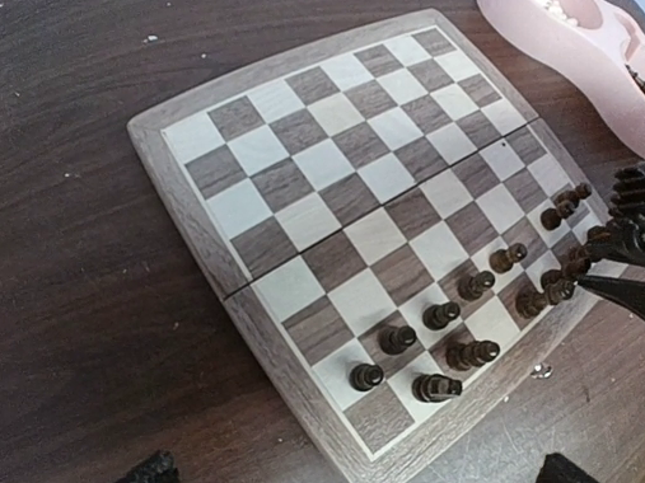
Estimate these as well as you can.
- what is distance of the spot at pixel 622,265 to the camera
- 30cm
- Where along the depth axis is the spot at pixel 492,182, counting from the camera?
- 29cm
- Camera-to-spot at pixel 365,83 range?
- 30cm
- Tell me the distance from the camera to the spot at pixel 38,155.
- 28cm
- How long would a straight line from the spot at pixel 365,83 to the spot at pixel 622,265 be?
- 26cm
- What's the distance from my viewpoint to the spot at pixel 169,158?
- 26cm
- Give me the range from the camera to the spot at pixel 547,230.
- 28cm
